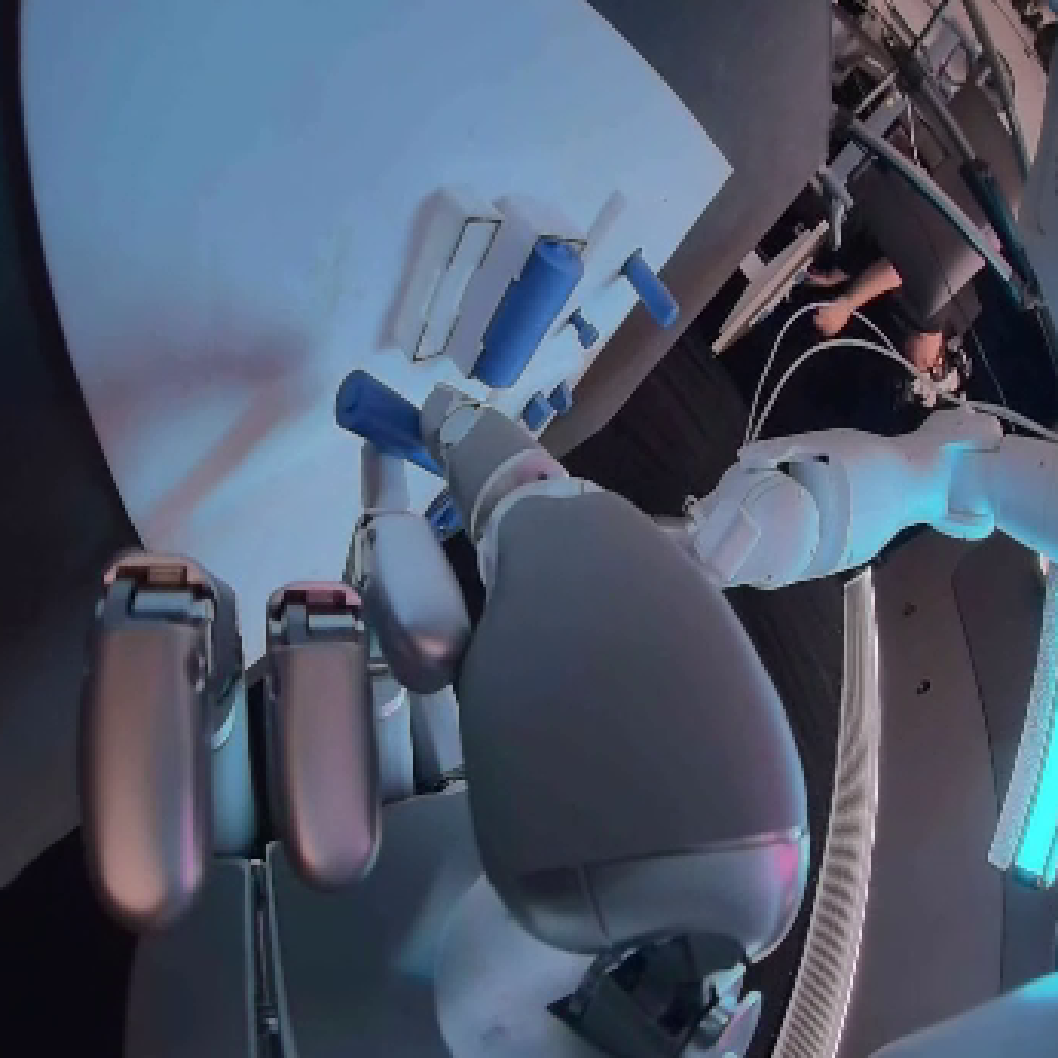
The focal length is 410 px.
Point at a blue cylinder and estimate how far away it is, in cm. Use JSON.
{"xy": [554, 267], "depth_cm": 14.1}
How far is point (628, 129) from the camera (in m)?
0.139
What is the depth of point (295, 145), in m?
0.072
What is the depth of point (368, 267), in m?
0.119
